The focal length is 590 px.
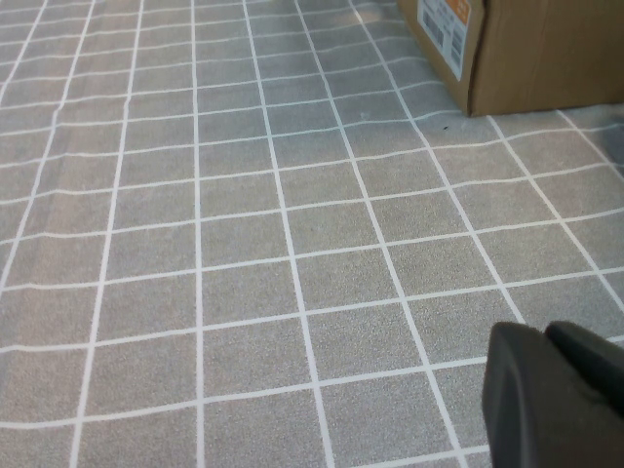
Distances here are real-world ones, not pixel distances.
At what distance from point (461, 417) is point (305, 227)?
0.13 meters

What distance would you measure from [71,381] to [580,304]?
0.760ft

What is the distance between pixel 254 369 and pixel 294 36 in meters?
0.34

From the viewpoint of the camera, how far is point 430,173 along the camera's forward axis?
1.167ft

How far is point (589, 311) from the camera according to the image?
0.894 ft

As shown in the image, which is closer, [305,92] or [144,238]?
[144,238]

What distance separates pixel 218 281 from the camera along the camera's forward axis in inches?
11.79

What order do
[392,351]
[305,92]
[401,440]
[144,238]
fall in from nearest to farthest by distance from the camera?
1. [401,440]
2. [392,351]
3. [144,238]
4. [305,92]

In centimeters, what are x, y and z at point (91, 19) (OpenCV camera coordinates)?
(-20.3, -21.4, 55.9)

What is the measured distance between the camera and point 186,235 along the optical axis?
0.33m

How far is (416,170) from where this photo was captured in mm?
359

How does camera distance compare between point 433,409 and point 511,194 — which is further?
point 511,194

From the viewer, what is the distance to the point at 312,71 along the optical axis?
460mm

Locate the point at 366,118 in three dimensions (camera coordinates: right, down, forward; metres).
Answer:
(0.039, -0.088, 0.405)

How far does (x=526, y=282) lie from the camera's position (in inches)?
11.32

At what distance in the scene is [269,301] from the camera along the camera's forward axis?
0.29 m

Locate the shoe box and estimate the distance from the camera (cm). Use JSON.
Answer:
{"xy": [517, 48], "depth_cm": 36.1}

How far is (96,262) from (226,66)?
225 mm
